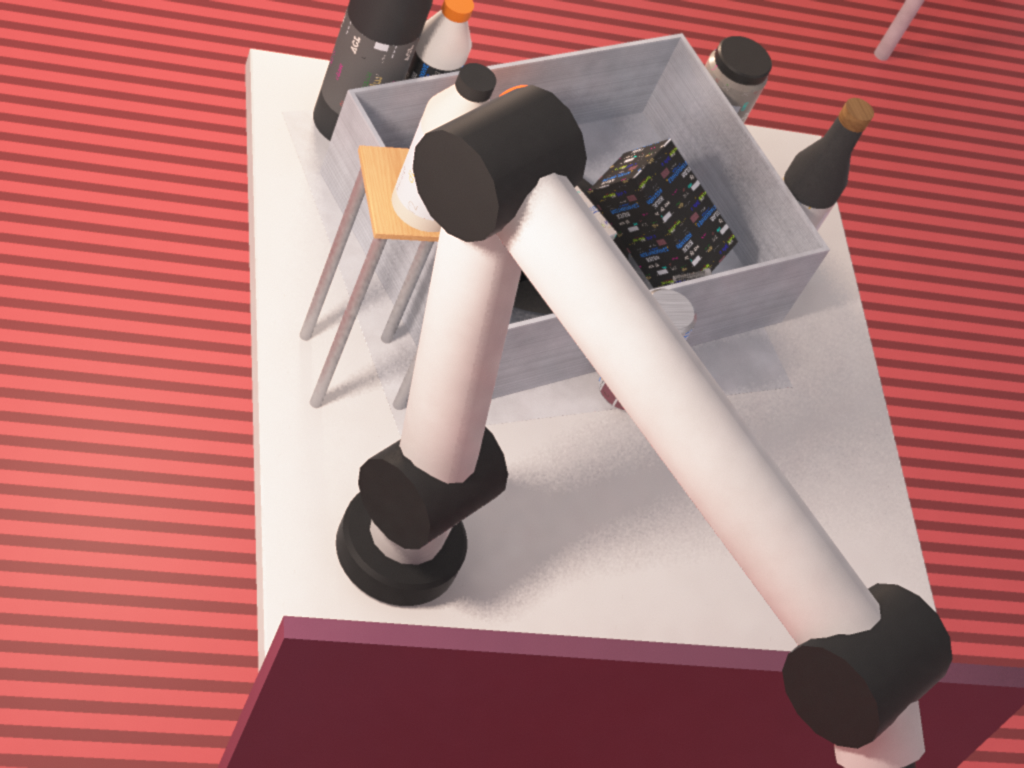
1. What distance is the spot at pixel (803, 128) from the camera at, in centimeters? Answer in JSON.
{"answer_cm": 357}
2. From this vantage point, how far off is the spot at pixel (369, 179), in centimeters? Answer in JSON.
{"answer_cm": 170}
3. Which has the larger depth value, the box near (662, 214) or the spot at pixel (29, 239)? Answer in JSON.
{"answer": "spot at pixel (29, 239)"}
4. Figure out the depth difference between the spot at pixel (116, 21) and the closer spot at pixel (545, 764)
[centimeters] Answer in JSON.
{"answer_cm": 140}
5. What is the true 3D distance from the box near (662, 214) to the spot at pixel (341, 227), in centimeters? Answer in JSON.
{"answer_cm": 37}
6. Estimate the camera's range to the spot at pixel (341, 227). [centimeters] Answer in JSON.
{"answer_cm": 179}
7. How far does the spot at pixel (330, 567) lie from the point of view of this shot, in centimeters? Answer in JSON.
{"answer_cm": 177}
